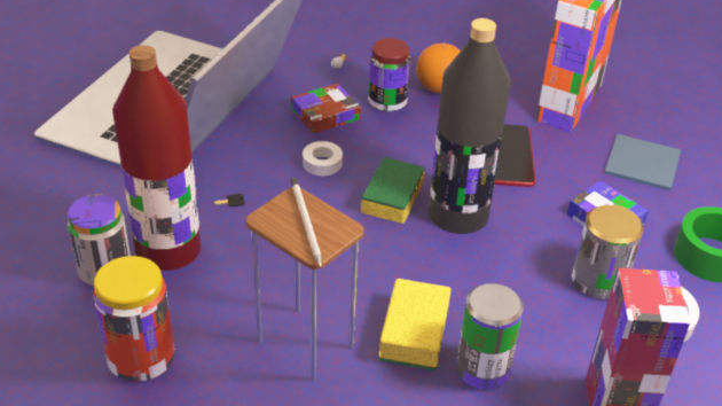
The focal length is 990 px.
1. Determine whether the box at x=326, y=108 is located at a distance greater than 360cm from the camera.
A: Yes
B: No
B
2. Hey, which is nearer the camera, the jar at x=134, y=318 or the tile at x=643, y=162?
A: the jar
B: the tile
A
3. In this picture, how far from the camera is the point at x=142, y=272?
A: 202cm
B: 113cm
B
4. How far is it from the box at x=326, y=108 over to the point at x=448, y=299?
A: 117cm
B: 45cm
C: 28cm
D: 73cm
B
